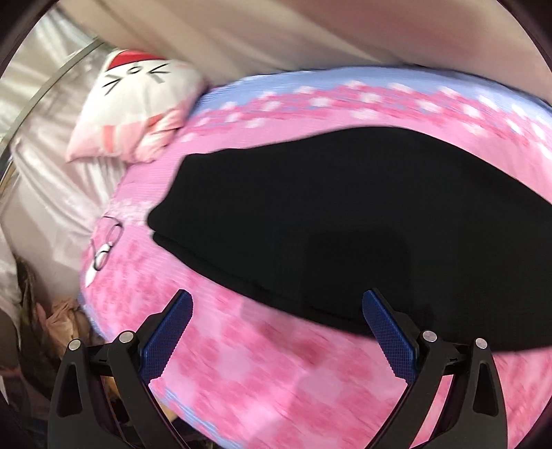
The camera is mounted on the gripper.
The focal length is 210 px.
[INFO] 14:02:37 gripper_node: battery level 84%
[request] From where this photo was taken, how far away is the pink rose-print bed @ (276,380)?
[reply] 0.169 metres.
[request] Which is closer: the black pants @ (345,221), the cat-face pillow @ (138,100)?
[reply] The black pants.
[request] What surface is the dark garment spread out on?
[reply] It is spread out on a bed with a pink patterned cover.
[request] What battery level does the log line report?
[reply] The log line reports a battery level of 84%.
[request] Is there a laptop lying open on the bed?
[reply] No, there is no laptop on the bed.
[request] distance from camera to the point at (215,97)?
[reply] 0.527 metres.
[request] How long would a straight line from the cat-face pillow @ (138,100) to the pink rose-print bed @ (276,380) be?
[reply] 0.640 metres.
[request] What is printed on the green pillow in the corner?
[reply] The pillow is white and pink, with a simple face on it.
